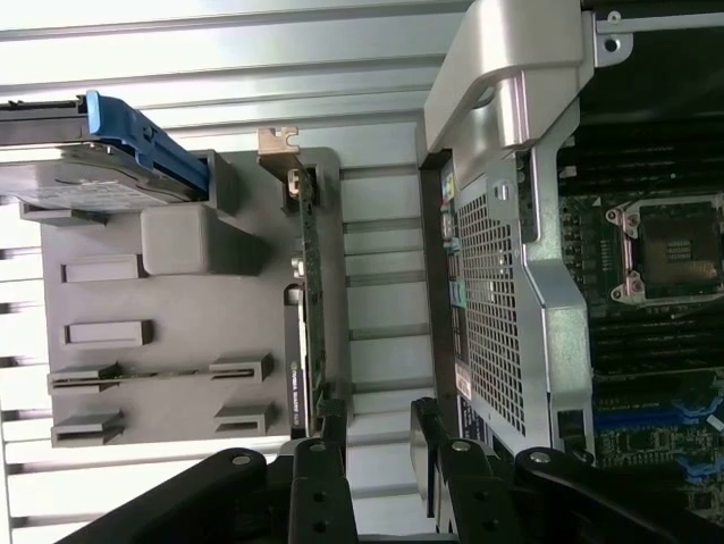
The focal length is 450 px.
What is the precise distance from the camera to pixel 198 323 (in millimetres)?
320

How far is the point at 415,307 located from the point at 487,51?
194 millimetres

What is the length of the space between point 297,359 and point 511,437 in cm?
11.6

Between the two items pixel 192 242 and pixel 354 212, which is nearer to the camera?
pixel 192 242

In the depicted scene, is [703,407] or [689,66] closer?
[689,66]

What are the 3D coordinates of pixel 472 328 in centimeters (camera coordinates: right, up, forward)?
(6.4, -3.3, 25.9)

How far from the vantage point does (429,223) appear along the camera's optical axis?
310mm

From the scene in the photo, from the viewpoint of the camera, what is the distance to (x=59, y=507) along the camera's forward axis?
0.325m

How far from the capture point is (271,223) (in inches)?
12.67

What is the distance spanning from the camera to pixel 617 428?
0.311 meters

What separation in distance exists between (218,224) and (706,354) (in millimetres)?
336

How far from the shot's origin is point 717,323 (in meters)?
0.312

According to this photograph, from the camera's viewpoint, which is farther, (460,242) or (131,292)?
(131,292)

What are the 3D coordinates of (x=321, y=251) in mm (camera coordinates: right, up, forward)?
(-29, 15, 323)

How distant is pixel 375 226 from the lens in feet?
1.074

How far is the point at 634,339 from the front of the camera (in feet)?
1.019

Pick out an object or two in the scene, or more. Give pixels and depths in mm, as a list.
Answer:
- gpu (308,285): 247 mm

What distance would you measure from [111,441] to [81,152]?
0.232 metres
